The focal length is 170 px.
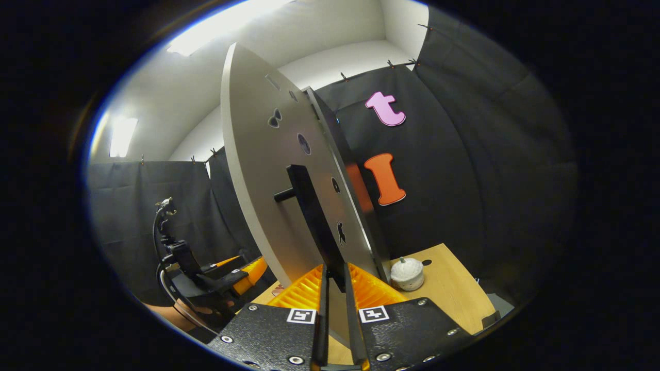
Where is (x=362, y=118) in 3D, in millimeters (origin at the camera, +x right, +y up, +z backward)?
(183, 470, -870)

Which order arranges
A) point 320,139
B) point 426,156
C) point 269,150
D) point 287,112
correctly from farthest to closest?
point 426,156 → point 320,139 → point 287,112 → point 269,150

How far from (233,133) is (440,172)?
0.952 metres

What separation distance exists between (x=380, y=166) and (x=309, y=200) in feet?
2.558

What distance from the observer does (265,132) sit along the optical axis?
0.165 m

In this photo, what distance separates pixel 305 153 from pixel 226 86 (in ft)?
0.548

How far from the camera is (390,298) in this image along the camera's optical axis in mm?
75

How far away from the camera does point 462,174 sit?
72.7cm

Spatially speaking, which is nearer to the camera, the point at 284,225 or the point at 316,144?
the point at 284,225

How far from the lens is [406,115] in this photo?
810 mm

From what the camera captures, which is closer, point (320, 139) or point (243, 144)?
point (243, 144)

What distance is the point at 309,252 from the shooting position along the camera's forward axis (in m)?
0.150

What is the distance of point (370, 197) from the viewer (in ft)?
2.813

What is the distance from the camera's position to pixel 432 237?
787 millimetres

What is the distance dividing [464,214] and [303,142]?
98.1 centimetres

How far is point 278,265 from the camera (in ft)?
0.362

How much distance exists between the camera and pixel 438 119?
761mm

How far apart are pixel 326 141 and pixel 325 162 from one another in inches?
5.27

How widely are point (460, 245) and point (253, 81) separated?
121.0 cm

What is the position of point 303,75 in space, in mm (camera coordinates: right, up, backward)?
(-292, 1348, -1304)

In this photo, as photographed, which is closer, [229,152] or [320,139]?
[229,152]

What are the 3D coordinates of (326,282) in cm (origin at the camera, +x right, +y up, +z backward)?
(-0.4, -7.8, -10.5)

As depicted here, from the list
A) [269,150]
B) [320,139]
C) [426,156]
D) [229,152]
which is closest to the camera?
[229,152]
